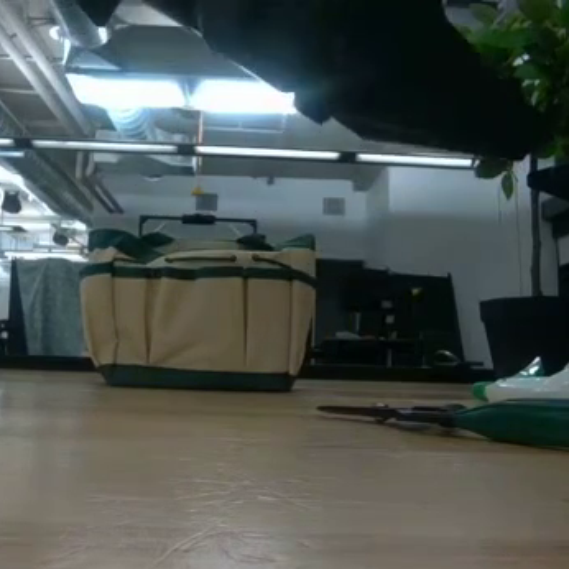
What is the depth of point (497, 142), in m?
0.197
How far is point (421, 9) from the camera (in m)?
0.184
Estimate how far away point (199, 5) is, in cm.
22.3
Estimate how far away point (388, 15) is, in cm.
17.5
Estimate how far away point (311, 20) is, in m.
0.145
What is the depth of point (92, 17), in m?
0.259
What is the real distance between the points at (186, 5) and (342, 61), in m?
0.086
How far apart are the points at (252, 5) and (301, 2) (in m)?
0.014
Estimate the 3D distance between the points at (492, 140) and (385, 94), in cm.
4.3
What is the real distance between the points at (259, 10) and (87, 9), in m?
0.141
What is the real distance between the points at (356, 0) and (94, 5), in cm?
13.8
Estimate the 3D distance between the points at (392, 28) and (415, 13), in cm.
1.6
